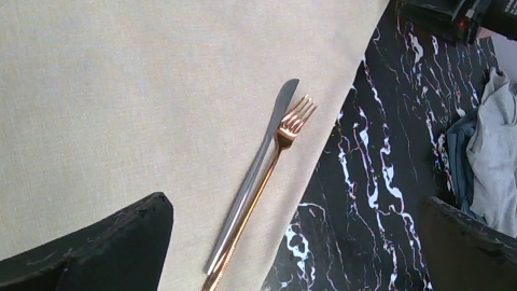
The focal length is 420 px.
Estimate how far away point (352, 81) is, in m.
0.503
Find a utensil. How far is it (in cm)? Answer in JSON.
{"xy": [296, 118], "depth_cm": 43.2}
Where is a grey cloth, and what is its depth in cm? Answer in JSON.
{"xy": [502, 150], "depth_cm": 67.7}
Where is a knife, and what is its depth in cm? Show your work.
Location: (290, 86)
Edges: (207, 273), (292, 79)
Apparent span = √((292 − 207)² + (273 − 79)²) = 212 px
True span ≈ 20.8 cm
Distance from the camera = focal length × true span ÷ apparent span = 420 × 20.8 ÷ 212 = 41.2 cm
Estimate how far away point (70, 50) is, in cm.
30.4
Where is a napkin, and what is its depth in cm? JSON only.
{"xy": [124, 65], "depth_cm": 32.8}
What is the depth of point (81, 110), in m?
0.304
